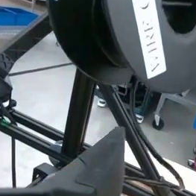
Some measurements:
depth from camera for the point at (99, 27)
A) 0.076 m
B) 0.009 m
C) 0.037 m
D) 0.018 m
A) 0.076 m
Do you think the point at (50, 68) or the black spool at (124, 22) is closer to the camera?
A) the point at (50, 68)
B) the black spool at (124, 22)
B) the black spool at (124, 22)
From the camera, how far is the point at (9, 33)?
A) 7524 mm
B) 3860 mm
B) 3860 mm
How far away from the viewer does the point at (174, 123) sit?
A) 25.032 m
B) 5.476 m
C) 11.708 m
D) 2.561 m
D) 2.561 m
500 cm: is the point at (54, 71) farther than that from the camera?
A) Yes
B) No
B) No
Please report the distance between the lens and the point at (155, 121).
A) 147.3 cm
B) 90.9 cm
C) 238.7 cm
C) 238.7 cm
